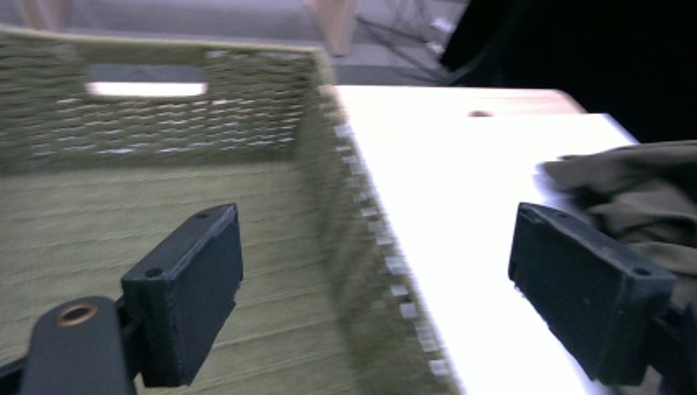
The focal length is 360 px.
Looking at this photo, what's the depth of point column 96, row 264?
A. 25.9 centimetres B. 9.5 centimetres C. 5.7 centimetres D. 15.7 centimetres
Answer:
A
How far does point column 609, row 331 lie from the point of view of this shot?
A. 12.7 centimetres B. 6.8 centimetres
Answer:
B
What's the distance from my viewpoint to point column 530, row 318?
A. 19.4 centimetres B. 32.9 centimetres
Answer:
B
Estimate the distance between the camera and point column 664, row 96.
A. 42.9 centimetres B. 103.0 centimetres C. 66.5 centimetres
Answer:
B
What's the z-distance of point column 191, row 170 from the camera?
A. 18.2 centimetres B. 59.8 centimetres C. 10.0 centimetres D. 33.0 centimetres
Answer:
D
Identify the one closer to the camera: point column 594, row 190 or point column 475, row 86.
A. point column 594, row 190 B. point column 475, row 86
Answer:
A
